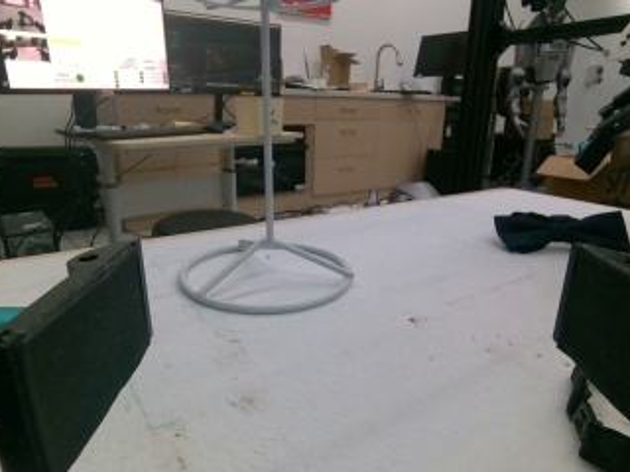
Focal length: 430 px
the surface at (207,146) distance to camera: 1.48 m.
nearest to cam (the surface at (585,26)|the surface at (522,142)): The surface at (585,26).
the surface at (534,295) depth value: 0.32 m.
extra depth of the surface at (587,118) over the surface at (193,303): 3.92 m.
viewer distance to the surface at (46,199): 2.41 m.
